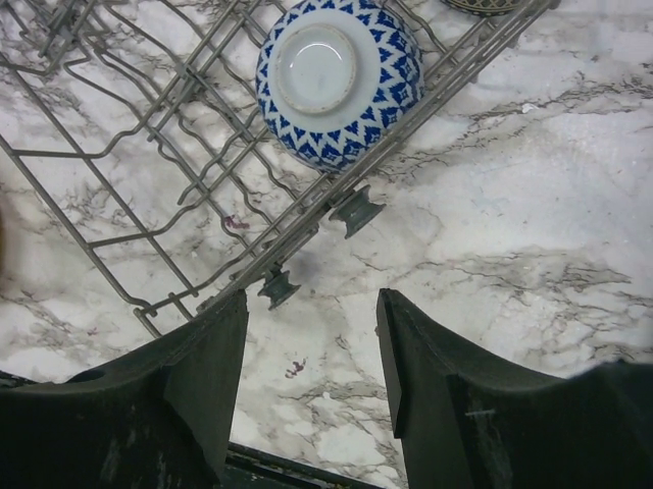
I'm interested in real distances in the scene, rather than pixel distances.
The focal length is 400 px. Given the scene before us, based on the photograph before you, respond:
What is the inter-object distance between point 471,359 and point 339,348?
0.251 metres

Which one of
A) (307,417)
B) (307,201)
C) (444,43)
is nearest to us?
(444,43)

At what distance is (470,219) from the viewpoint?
28.0cm

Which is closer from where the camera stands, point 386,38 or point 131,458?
point 131,458

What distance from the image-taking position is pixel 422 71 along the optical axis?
0.835ft

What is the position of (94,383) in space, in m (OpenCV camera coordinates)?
(-0.041, 0.024, 0.068)

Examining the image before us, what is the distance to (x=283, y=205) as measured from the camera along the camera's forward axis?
1.043 ft

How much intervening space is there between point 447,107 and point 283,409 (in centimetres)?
27.9

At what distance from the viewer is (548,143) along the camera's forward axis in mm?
258

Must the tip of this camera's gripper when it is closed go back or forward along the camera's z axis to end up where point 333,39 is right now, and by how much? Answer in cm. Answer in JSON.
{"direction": "forward", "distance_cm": 7.2}

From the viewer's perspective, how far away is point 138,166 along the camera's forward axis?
13.77 inches

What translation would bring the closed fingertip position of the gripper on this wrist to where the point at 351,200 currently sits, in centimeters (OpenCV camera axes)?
(1.7, -4.4, 6.1)

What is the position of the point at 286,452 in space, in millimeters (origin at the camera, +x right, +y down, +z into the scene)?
(-39, 186, 359)

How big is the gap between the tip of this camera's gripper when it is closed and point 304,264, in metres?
0.173

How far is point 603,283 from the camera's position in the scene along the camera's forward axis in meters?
0.263

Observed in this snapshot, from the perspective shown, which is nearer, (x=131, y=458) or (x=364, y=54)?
(x=131, y=458)

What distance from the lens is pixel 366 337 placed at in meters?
0.317

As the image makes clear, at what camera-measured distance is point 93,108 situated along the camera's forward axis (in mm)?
353

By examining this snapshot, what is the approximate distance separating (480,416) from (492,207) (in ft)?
0.804

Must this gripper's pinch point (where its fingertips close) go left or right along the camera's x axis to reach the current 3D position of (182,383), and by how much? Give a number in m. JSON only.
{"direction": "left", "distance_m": 0.026}

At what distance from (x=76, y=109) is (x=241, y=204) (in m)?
0.184

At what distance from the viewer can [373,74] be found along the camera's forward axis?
22.7 cm

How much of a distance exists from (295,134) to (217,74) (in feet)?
0.370

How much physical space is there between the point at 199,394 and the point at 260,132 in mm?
241

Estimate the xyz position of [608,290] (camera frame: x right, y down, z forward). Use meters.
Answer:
(0.185, 0.029, 0.263)

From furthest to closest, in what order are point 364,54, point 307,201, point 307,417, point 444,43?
1. point 307,417
2. point 307,201
3. point 444,43
4. point 364,54

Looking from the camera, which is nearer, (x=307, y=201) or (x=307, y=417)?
(x=307, y=201)
